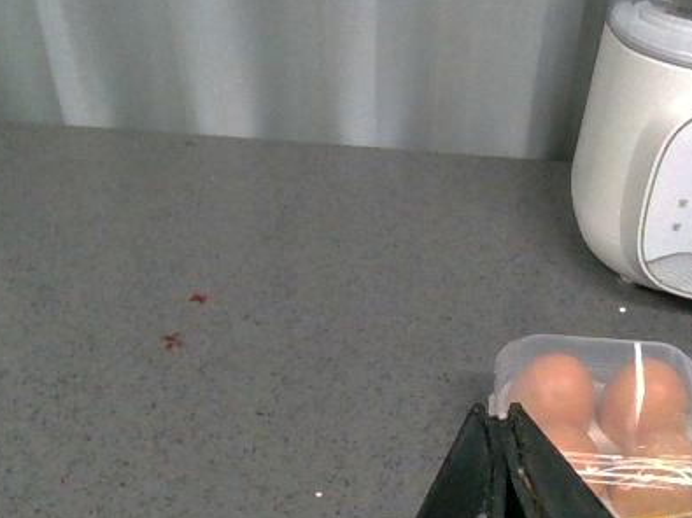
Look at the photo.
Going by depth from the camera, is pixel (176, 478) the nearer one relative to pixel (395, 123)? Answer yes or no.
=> yes
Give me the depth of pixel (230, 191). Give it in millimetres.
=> about 640 millimetres
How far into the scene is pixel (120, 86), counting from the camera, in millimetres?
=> about 727 millimetres
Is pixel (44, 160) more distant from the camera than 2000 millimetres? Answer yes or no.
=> no
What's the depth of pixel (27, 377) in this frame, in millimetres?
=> about 411 millimetres
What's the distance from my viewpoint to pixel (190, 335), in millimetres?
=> about 444 millimetres
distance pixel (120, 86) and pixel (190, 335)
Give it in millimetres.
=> about 379 millimetres
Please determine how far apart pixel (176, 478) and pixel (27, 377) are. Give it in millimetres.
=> about 126 millimetres
